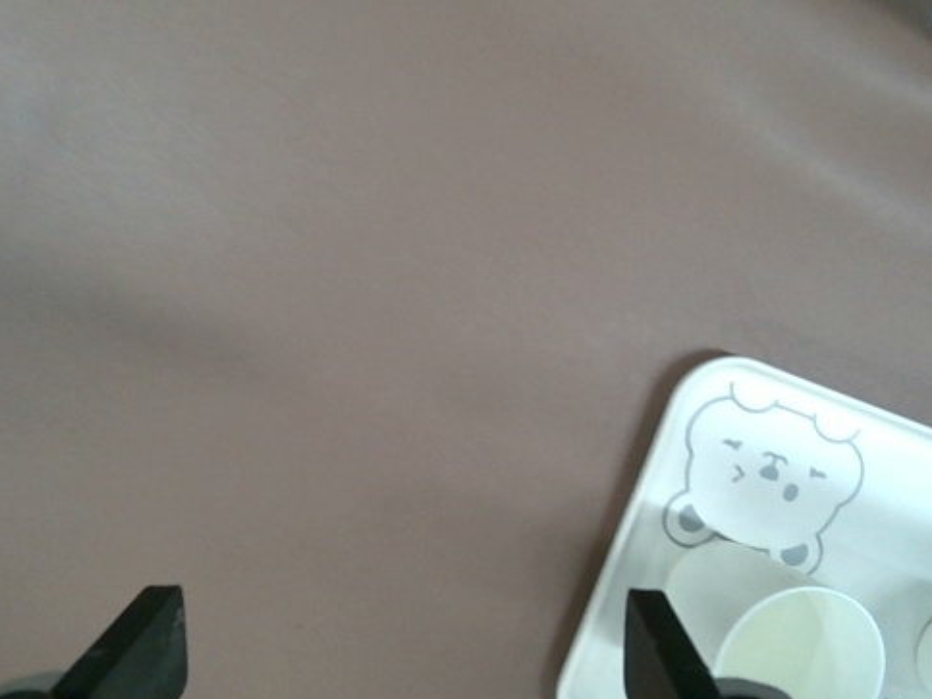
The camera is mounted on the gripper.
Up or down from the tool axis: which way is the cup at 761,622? down
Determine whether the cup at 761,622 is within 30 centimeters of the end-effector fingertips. yes
